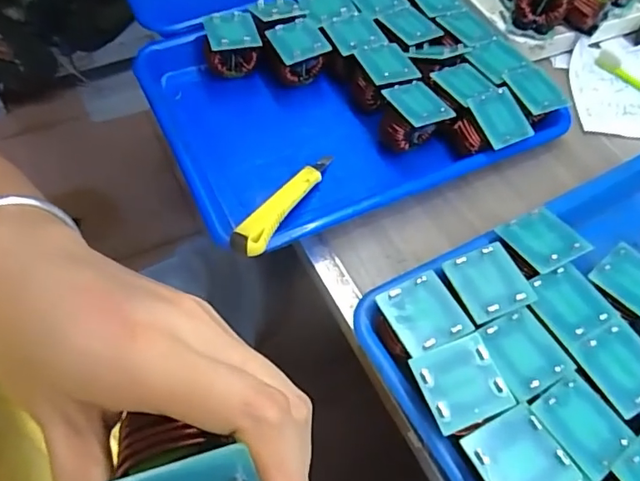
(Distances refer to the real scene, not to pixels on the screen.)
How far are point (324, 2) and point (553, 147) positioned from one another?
10.11 inches

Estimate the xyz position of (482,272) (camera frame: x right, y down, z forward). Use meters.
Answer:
(0.107, 0.021, 0.348)

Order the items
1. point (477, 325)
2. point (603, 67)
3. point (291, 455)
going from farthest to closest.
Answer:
point (603, 67), point (477, 325), point (291, 455)

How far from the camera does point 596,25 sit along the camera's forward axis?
52.5 centimetres

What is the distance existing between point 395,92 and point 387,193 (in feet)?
0.303

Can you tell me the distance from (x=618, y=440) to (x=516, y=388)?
59 mm

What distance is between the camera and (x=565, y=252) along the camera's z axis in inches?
13.93

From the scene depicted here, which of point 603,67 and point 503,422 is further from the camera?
point 603,67

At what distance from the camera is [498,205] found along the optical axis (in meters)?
0.437

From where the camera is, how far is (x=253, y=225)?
0.361 m

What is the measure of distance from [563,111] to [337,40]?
208 millimetres

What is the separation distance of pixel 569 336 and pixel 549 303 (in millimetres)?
23

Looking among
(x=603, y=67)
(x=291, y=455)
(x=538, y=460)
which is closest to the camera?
(x=291, y=455)

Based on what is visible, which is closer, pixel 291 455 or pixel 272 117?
pixel 291 455

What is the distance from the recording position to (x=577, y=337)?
32.6cm

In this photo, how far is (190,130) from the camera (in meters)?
0.454

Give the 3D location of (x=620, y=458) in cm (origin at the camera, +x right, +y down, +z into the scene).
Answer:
(16.2, 11.7, 28.8)

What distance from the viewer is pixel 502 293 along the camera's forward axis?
0.337 meters

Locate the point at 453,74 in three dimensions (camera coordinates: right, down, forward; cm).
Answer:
(11.6, -14.4, 45.2)

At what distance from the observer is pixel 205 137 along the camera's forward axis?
0.450 m

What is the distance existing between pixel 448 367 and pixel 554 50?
397 millimetres

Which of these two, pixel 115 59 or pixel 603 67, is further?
pixel 115 59

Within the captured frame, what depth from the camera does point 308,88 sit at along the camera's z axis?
19.66 inches
